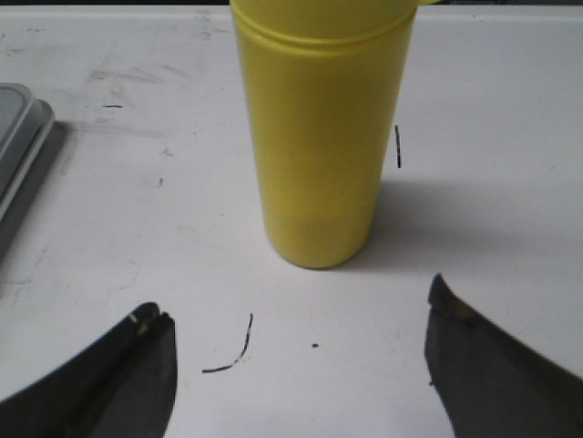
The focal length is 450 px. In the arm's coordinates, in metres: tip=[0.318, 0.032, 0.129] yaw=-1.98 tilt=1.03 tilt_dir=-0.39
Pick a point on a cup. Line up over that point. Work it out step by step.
Cup: at (322, 61)
Going straight down, the gripper lands at: (310, 431)
Offset right in the image ≈ 0.010 m
Offset up in the image ≈ 0.073 m
Image right, in the arm's axes = (cos(yaw), sin(yaw)) = (cos(-1.98), sin(-1.98)) = (-0.398, -0.917)
Image up, in the arm's axes = (-sin(yaw), cos(yaw)) = (0.917, -0.398)
Move = offset right * image right + offset up * image up = 0.010 * (-0.398, -0.917) + 0.073 * (0.917, -0.398) = (0.063, -0.038) m
Target = tip + move = (0.318, 0.032) + (0.063, -0.038) = (0.381, -0.006) m
Distance to move = sqrt(0.063^2 + (-0.038)^2) = 0.074 m
Lined up to begin with (within 0.02 m)? 0.074 >= 0.02, so no
